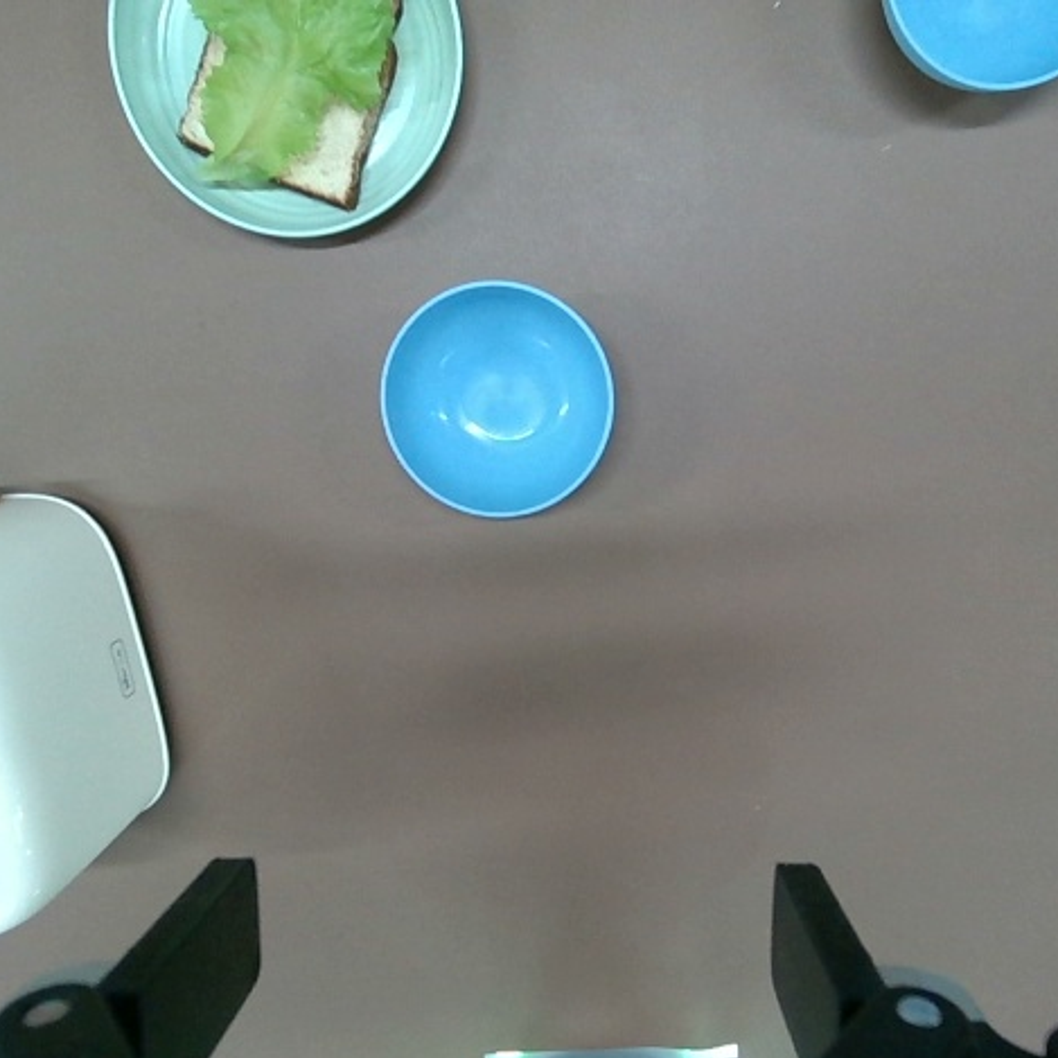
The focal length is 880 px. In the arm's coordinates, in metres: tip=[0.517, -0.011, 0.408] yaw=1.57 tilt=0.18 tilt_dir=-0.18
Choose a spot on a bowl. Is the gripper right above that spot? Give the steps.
Bowl: pixel (495, 373)
Where the gripper would land: (579, 481)
Error right in the image ≈ -0.050 m
Error up in the image ≈ 0.070 m
Image right, in the arm's axes = (cos(yaw), sin(yaw)) = (cos(1.57), sin(1.57)) = (0.001, 1.000)
Image up, in the arm's axes = (-sin(yaw), cos(yaw)) = (-1.000, 0.001)
Move = error right × image right + error up × image up = -0.050 × (0.001, 1.000) + 0.070 × (-1.000, 0.001) = (-0.070, -0.050) m
Goal = tip + move = (0.517, -0.011) + (-0.070, -0.050) = (0.447, -0.061) m
Distance to move = √((-0.070)² + (-0.050)²) = 0.086 m
Lined up (within 0.02 m)? 0.086 ≥ 0.02, so no
